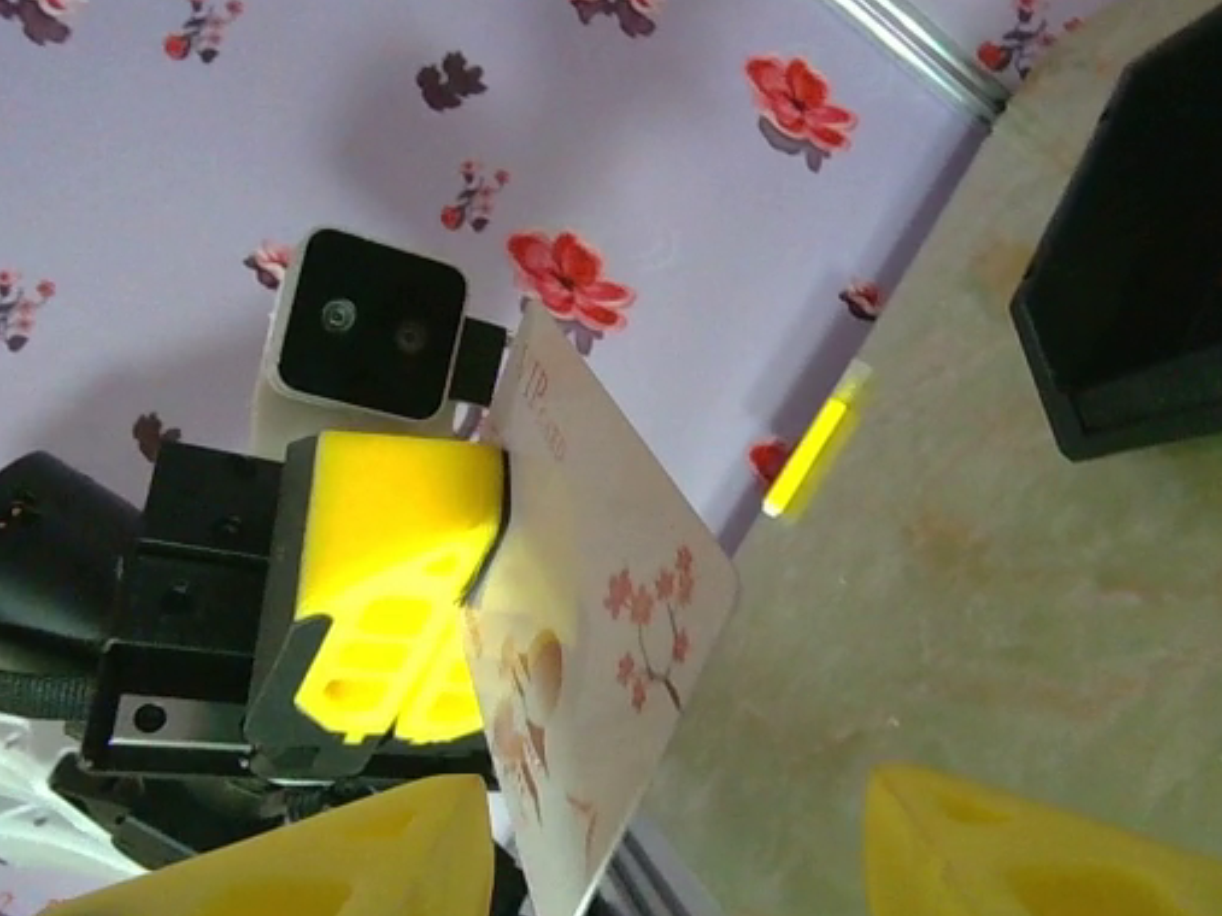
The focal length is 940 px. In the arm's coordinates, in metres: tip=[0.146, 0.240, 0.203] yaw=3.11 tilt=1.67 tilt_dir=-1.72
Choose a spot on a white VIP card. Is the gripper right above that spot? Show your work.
White VIP card: at (596, 615)
Going straight down, the gripper lands at: (677, 815)
Error right in the image ≈ 0.001 m
Error up in the image ≈ 0.026 m
Image right, in the arm's axes = (cos(yaw), sin(yaw)) = (cos(3.11), sin(3.11)) = (-1.000, 0.032)
Image up, in the arm's axes = (-sin(yaw), cos(yaw)) = (-0.032, -1.000)
Move = error right · image right + error up · image up = 0.001 · (-1.000, 0.032) + 0.026 · (-0.032, -1.000) = (-0.002, -0.026) m
Goal = tip + move = (0.146, 0.240) + (-0.002, -0.026) = (0.144, 0.214) m
Distance to move = √((-0.002)² + (-0.026)²) = 0.026 m
Lined up (within 0.02 m)? 0.026 ≥ 0.02, so no
